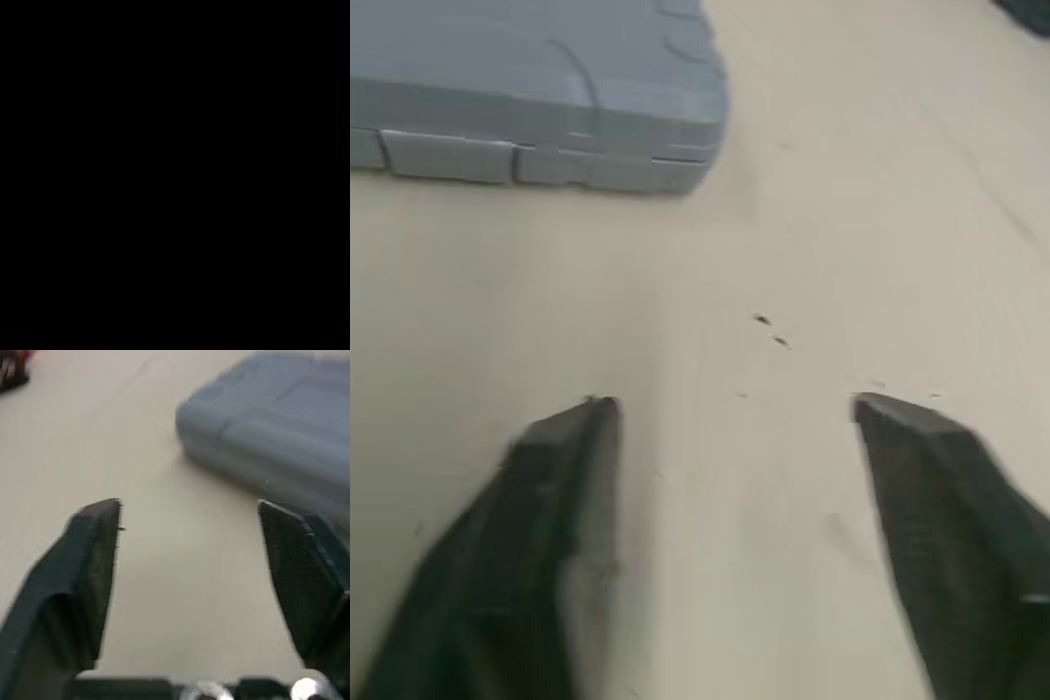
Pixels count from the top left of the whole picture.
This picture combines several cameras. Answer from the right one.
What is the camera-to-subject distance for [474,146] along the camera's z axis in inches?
7.16

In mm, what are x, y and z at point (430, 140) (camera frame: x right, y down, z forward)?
(-82, -64, 177)

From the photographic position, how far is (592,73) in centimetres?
18.5

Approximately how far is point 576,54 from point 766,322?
0.359 ft

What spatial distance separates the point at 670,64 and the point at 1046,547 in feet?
0.612

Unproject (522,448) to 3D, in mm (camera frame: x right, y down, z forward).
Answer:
(-22, 12, 74)

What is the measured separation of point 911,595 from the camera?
81 mm

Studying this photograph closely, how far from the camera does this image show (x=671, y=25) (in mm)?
206

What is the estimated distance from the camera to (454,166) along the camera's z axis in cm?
18.6

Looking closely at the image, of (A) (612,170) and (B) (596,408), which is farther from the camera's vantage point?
(A) (612,170)

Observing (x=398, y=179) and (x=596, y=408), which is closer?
(x=596, y=408)

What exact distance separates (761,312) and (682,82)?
0.084 meters

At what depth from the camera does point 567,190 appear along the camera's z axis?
0.688 ft

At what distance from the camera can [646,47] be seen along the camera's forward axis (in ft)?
0.649

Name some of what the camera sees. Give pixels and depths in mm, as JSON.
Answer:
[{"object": "latches", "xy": [451, 154], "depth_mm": 182}]

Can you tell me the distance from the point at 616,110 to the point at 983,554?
0.538ft

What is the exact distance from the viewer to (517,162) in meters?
0.192
